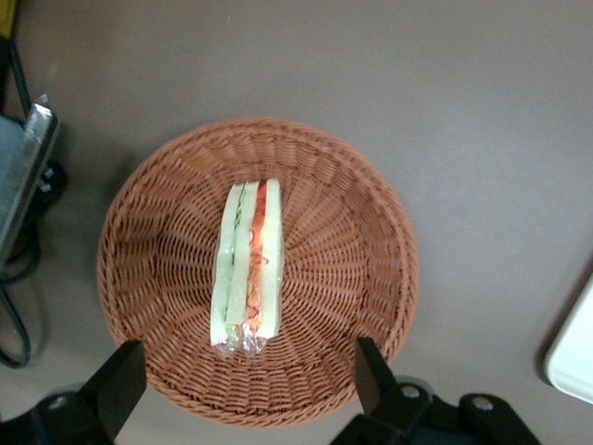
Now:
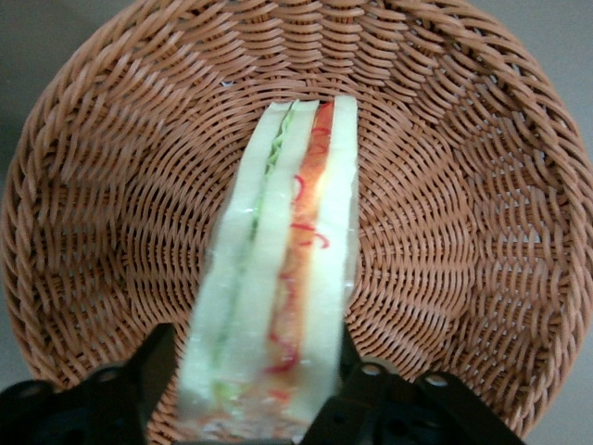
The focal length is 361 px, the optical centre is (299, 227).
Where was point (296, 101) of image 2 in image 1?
[246, 183]
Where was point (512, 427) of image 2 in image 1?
[384, 353]
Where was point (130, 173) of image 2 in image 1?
[159, 230]
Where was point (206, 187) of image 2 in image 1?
[202, 234]
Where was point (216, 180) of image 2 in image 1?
[208, 229]
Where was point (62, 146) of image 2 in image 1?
[125, 223]
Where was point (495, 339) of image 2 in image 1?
[378, 304]
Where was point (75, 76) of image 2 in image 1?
[130, 190]
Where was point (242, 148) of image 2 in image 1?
[220, 211]
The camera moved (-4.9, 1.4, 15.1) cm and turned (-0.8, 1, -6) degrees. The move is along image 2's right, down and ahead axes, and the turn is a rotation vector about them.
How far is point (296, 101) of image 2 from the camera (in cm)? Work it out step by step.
Same point in image 1: (246, 183)
Lens distortion: small
Corrected for the turn = (246, 183) rotated by (0.8, -1, 6) degrees = (245, 172)
Parallax in y = 172 - 101 = 71 px
Pixels from centre = 172 - 227 = -55 px
Depth = (focal length × move down - pixels from centre × move ahead) / parallax = (361 × 1.4 - (-55) × 15.1) / 71 = (505.4 - (-830.5)) / 71 = 1335.9 / 71 = 18.8 cm
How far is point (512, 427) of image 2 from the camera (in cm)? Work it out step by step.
Same point in image 1: (384, 353)
Lens distortion: small
Corrected for the turn = (384, 353) rotated by (0.8, -1, 6) degrees = (364, 355)
Parallax in x = 364 - 512 = -148 px
Pixels from centre = 364 - 299 = 65 px
Depth = (focal length × move right - pixels from centre × move ahead) / parallax = (361 × (-4.9) - 65 × 15.1) / (-148) = (-1768.9 - 981.5) / (-148) = -2750.4 / (-148) = 18.6 cm
